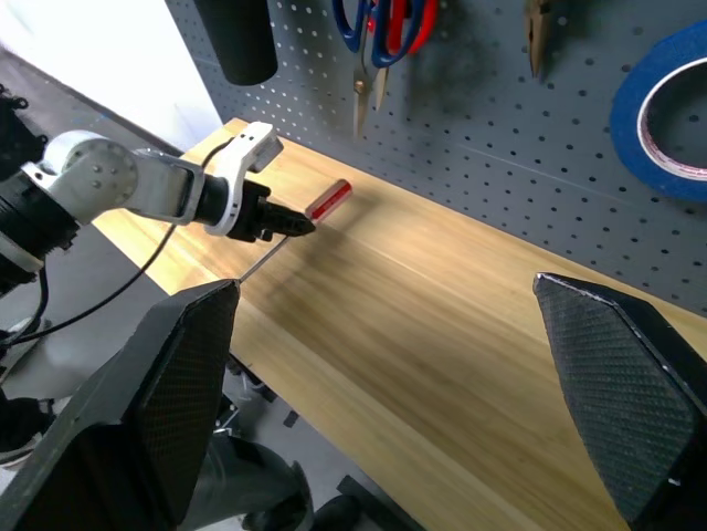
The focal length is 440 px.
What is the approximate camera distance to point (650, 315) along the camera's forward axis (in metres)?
0.073

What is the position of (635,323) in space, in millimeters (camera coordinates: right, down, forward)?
(47, 10, 70)

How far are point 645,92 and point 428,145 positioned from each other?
0.758 ft

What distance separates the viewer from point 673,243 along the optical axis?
357 mm

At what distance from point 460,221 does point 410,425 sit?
9.79 inches

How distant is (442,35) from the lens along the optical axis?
1.177ft

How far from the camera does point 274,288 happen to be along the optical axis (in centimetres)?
51.7

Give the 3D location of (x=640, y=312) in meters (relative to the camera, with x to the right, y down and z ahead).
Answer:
(0.050, 0.008, 0.073)

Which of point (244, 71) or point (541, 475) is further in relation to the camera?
point (244, 71)

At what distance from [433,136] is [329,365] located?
0.863 ft

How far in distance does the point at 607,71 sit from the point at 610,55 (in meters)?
0.011

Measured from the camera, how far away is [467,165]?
0.464 m

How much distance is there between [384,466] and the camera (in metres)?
0.369

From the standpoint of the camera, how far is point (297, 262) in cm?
53.3

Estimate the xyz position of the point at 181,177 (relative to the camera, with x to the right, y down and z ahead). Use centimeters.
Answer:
(-14.6, -7.7, 38.2)

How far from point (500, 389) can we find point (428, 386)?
0.064m

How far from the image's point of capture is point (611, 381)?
74 millimetres

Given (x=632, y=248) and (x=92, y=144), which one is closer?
(x=92, y=144)

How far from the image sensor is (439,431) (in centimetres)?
37.7

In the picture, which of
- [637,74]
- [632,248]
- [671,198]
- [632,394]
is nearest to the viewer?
[632,394]

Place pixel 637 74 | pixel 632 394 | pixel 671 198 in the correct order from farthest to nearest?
pixel 671 198 > pixel 637 74 > pixel 632 394

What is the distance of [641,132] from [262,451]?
0.526 metres

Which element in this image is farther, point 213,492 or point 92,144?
point 213,492
